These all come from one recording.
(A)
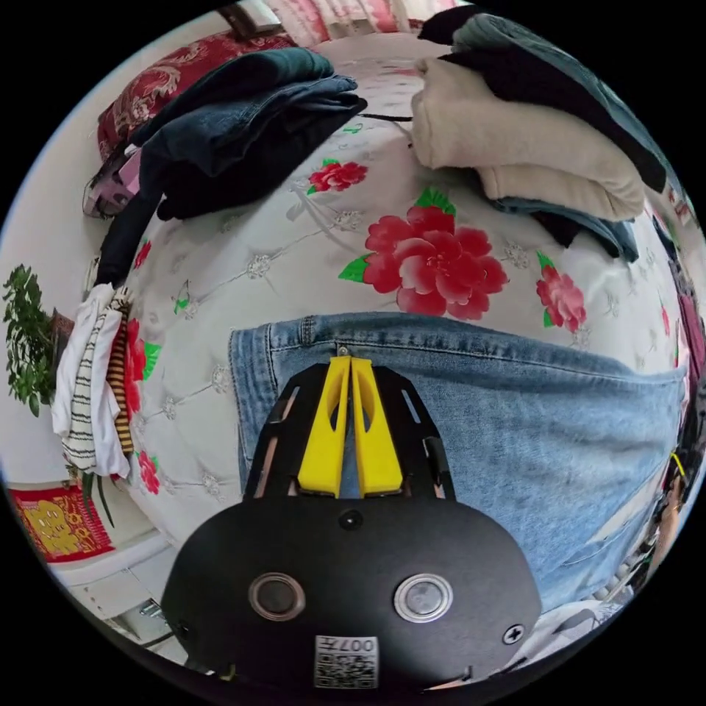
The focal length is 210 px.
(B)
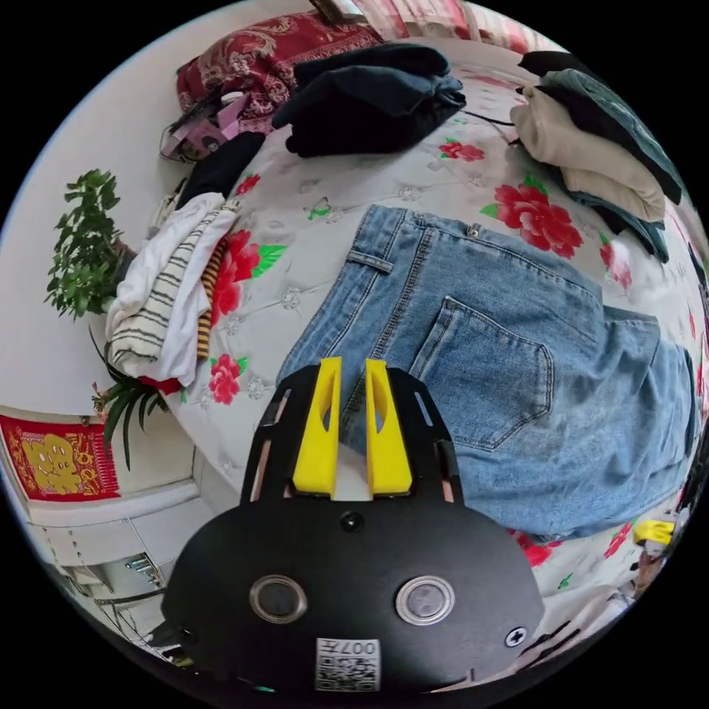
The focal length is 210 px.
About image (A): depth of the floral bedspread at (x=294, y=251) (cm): 20.1
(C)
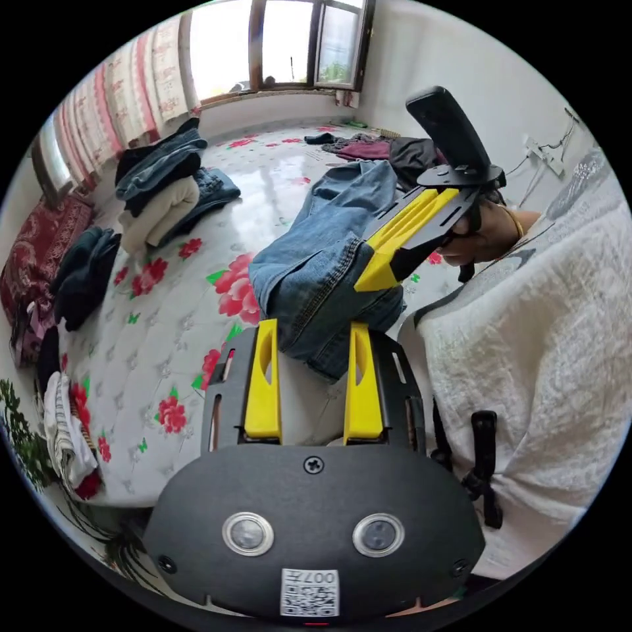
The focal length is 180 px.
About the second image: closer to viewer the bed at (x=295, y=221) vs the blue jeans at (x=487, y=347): blue jeans
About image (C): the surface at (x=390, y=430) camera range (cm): 6.0
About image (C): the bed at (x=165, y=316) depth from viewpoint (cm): 34.8
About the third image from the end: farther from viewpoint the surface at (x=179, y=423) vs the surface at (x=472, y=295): surface at (x=179, y=423)
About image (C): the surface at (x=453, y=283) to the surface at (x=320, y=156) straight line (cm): 85.7
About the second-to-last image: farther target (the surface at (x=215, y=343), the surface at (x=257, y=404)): surface at (x=215, y=343)
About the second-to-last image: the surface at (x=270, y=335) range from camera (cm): 26.5
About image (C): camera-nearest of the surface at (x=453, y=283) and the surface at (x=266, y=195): surface at (x=453, y=283)
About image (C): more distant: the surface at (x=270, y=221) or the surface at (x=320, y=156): surface at (x=320, y=156)
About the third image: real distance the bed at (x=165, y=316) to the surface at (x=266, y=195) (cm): 49.3
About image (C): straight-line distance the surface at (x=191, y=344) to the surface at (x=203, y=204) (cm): 46.6
